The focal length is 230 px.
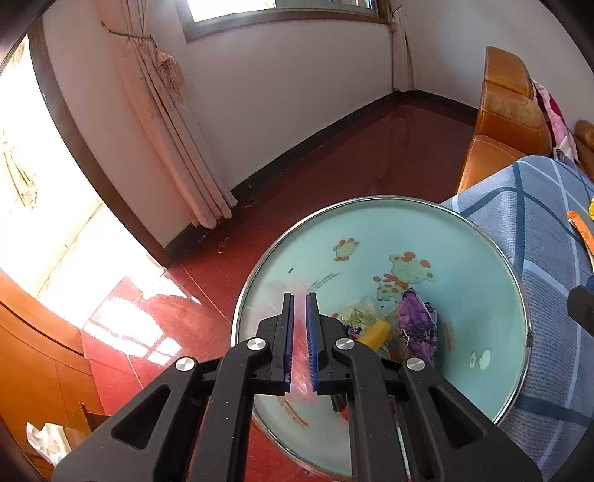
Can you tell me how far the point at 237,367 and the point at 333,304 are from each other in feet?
0.735

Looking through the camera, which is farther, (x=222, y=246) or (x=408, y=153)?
(x=408, y=153)

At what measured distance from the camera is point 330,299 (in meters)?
0.271

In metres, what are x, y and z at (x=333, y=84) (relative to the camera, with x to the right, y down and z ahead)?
(0.241, -1.046, 1.226)

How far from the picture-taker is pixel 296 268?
0.213 meters

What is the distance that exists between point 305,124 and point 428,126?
1.131 meters

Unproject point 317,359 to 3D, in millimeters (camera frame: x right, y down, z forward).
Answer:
(7, 41, 73)

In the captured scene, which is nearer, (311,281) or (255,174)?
(311,281)

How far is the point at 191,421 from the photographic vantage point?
4.9 cm

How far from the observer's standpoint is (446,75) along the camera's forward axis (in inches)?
56.31

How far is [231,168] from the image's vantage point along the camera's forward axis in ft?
3.378

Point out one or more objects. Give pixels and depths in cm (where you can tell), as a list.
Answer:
- round pale-blue trash bin (479,296): 15.5 cm
- thin red plastic bag (300,370)
- wooden cabinet (33,355)
- purple wrapper (417,323): 23.4 cm
- orange leather sofa (504,122)

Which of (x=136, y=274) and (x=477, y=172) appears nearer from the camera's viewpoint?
(x=477, y=172)

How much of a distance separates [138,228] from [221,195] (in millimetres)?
393

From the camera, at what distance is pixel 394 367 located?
70 millimetres

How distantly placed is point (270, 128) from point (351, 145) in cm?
61.6

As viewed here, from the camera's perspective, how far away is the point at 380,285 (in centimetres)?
28.5

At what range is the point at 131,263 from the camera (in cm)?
105.7
